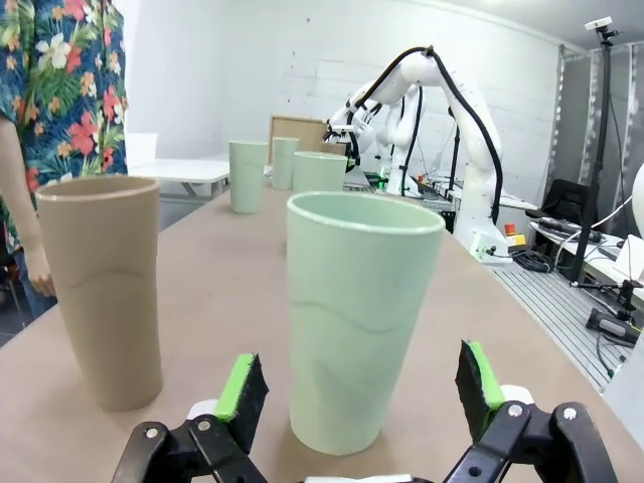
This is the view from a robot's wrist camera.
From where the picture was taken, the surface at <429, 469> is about 0.214 metres away.
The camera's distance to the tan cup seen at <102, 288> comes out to 0.192 metres.
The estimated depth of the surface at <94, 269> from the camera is 0.186 metres.
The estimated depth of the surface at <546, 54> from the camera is 3.127 metres.
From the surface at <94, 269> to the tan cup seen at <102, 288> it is 0.013 metres.
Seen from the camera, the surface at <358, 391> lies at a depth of 0.203 metres.
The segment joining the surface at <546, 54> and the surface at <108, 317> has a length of 4.509 metres.
